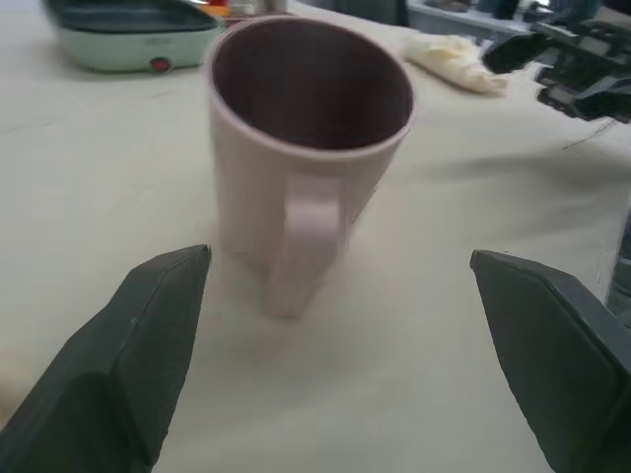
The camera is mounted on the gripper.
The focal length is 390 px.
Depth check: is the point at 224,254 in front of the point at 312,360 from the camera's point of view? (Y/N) N
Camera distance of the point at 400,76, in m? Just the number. 0.164
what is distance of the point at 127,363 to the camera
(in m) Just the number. 0.059
